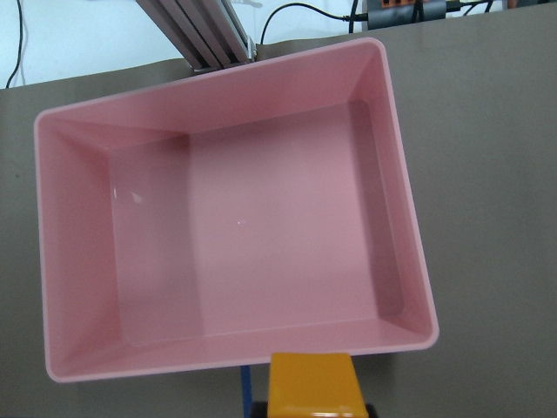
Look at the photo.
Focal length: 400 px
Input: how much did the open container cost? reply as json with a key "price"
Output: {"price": "can't tell from the photo"}
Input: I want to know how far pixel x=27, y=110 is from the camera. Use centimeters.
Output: 50.4 cm, roughly.
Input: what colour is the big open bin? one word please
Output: pink
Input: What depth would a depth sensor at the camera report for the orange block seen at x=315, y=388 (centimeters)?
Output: It's 13.6 cm away.
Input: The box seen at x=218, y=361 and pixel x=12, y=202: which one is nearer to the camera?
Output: The nearer one is the box seen at x=218, y=361.
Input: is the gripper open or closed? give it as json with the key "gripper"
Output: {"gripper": "can't tell from this view"}
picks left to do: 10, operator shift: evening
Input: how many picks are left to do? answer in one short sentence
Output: there are 10 picks left to do.
